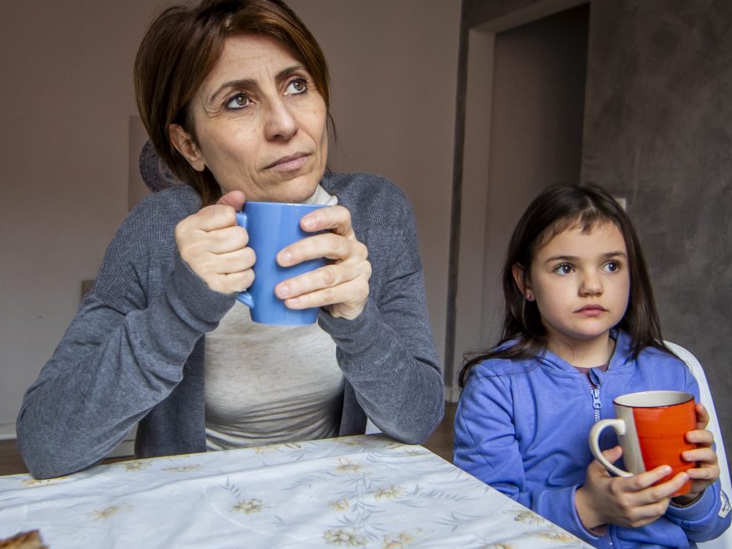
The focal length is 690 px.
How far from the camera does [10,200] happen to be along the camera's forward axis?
10.5 ft

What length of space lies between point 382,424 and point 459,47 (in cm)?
373

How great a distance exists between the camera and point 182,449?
101 cm

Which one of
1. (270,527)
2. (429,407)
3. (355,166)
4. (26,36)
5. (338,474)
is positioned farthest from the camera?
(355,166)

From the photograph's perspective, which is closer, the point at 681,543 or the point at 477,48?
the point at 681,543

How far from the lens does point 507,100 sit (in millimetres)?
4286

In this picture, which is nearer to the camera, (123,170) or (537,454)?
(537,454)

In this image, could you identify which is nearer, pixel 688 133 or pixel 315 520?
pixel 315 520

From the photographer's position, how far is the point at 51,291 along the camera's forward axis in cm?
331

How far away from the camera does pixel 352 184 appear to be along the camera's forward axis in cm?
112

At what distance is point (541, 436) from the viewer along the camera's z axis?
109 cm

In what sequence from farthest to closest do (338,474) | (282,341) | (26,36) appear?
(26,36) > (282,341) > (338,474)

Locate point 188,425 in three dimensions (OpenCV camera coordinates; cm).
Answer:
(-26, 22, 99)

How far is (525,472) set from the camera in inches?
42.6

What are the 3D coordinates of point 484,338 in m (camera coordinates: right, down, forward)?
(0.76, 0.41, 4.41)

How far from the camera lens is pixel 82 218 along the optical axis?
3323mm

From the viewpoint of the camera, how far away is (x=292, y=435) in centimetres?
110

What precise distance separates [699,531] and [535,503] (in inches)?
8.7

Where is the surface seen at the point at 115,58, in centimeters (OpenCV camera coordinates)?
(-121, -104, 332)

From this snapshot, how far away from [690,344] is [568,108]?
2.17 metres

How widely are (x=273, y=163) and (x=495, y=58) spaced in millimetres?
3650

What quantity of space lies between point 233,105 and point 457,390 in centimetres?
364

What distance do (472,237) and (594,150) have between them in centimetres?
128
